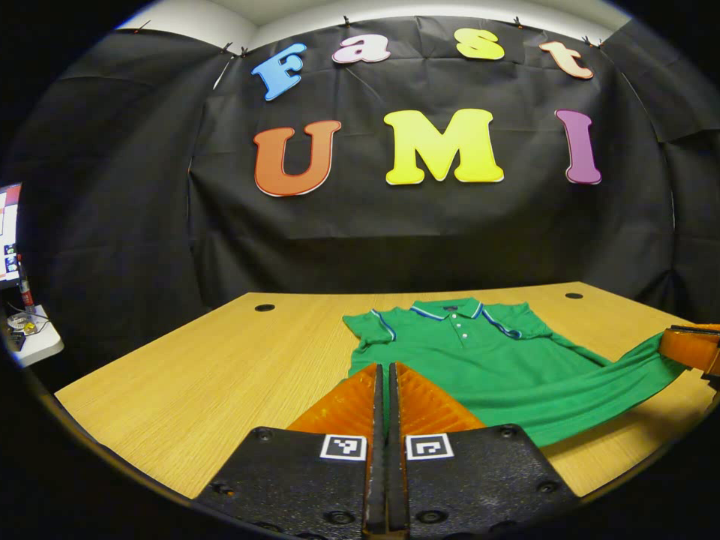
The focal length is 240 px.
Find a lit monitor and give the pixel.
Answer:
(2, 233)

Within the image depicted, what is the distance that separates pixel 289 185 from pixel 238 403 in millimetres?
670

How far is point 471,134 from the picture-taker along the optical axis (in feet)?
1.848

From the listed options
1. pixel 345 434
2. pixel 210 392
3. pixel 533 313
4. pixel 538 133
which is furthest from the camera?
pixel 538 133

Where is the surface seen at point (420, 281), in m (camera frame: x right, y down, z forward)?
(0.171, 0.038, 0.667)

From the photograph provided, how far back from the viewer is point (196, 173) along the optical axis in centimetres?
67.4

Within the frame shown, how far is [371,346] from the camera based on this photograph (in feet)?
1.167

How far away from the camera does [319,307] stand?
58.7 cm

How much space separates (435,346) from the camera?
329 mm

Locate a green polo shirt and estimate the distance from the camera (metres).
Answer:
(476, 352), 0.292 metres

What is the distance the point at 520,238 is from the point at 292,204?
2.282 feet

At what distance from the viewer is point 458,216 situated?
1.997ft

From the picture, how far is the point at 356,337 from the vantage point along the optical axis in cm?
39.9

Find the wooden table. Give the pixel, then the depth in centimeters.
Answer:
(205, 375), 27.7 centimeters

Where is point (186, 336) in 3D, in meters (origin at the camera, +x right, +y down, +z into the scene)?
(-0.384, 0.159, 0.406)

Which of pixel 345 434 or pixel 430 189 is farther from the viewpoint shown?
pixel 430 189

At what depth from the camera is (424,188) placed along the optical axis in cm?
61.9

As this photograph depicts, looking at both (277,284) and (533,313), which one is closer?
(533,313)

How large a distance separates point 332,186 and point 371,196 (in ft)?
0.402

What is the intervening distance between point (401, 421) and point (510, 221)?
687mm
